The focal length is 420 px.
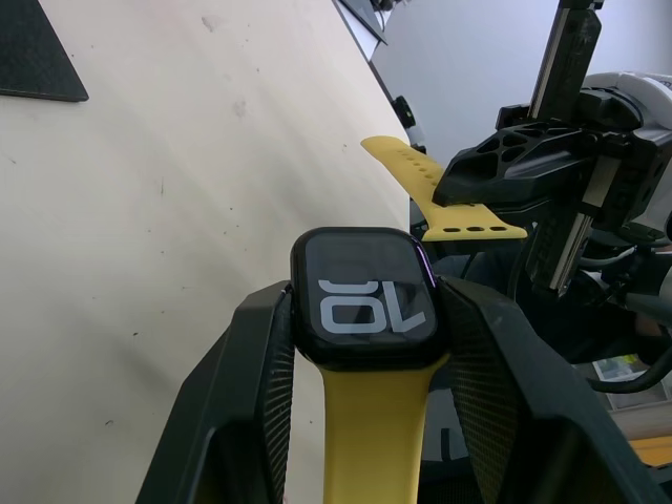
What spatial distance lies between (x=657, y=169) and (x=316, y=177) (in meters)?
0.20

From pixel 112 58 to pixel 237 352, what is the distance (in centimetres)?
15.7

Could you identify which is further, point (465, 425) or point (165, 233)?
point (165, 233)

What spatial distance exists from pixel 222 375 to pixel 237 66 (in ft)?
0.79

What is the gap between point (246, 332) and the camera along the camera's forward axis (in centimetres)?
7.4

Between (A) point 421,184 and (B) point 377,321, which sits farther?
(A) point 421,184

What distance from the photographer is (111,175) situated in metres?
0.15

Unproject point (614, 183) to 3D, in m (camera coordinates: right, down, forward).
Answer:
(0.105, -0.026, 0.152)

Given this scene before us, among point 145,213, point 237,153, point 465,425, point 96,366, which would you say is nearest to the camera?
point 465,425

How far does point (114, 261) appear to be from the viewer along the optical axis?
0.13 metres

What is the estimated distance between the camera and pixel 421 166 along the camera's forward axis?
18.5cm

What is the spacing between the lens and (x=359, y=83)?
514mm

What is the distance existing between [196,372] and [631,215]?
16.2 centimetres

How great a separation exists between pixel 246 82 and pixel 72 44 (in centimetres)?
11.8

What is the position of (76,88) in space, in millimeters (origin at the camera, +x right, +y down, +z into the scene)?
(-91, -58, 145)

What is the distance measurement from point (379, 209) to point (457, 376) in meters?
0.31

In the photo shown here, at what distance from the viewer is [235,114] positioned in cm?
23.3

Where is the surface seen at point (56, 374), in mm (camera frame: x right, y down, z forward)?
(-71, 31, 106)

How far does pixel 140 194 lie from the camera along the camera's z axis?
15.3 centimetres

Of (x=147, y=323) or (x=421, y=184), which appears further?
(x=421, y=184)

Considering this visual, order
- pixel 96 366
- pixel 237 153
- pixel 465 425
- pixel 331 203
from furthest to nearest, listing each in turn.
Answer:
pixel 331 203 > pixel 237 153 > pixel 96 366 > pixel 465 425

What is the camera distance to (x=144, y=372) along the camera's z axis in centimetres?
12.7

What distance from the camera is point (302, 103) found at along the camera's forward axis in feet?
1.06
